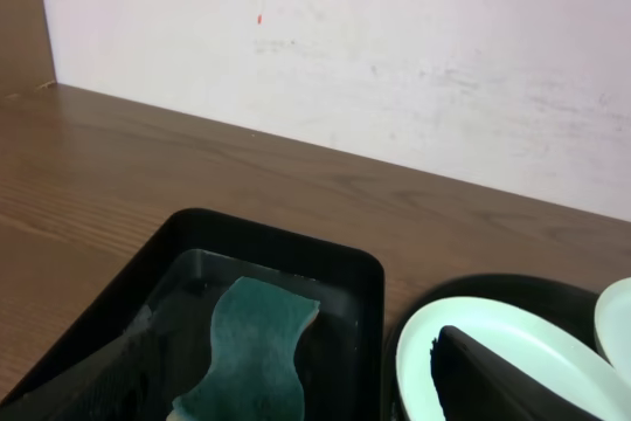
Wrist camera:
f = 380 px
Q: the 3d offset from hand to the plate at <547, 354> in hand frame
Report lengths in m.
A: right: 0.203 m, down: 0.167 m, forward: 0.152 m
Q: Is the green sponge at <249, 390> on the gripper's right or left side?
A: left
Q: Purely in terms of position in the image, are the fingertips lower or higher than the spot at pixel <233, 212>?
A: lower
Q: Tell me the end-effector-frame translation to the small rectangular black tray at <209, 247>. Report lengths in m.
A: left: 0.081 m, down: 0.114 m, forward: 0.231 m
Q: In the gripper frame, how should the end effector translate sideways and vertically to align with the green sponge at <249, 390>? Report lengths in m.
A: left: 0.027 m, down: 0.116 m
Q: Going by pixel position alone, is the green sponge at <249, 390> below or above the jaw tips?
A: below
